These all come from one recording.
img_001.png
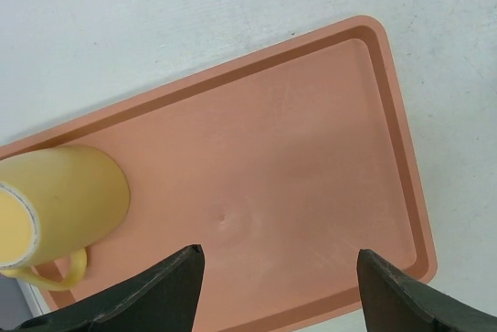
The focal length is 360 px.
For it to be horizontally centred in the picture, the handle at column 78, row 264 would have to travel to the right.
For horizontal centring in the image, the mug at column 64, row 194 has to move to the right.
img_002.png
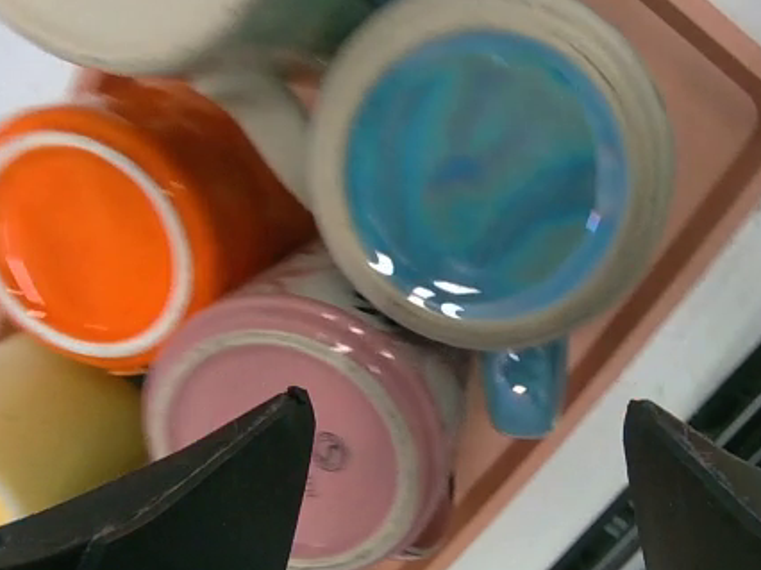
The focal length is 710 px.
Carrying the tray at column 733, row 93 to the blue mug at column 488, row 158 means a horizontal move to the left in the frame.
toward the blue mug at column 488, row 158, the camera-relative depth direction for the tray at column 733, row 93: closer
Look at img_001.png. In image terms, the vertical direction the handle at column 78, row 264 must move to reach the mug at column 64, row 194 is up.
